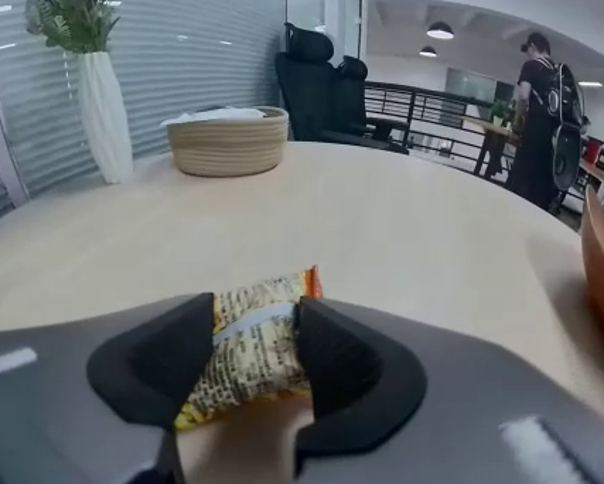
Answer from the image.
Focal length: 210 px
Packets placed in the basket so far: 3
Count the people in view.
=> One person.
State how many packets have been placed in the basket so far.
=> So far, 3 packets have been placed in the basket.
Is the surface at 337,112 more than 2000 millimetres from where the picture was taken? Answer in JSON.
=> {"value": false}
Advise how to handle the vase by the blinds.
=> Grip gently and keep it upright.
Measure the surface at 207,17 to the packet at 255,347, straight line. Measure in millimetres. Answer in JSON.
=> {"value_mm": 784}
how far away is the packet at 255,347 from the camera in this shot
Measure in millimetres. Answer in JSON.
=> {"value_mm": 98}
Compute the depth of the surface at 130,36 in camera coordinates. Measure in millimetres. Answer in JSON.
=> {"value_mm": 233}
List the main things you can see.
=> There is a small printed packet in the gripper, a round table, a beige basket, a white vase with greenery, black office chairs and a person with a backpack.
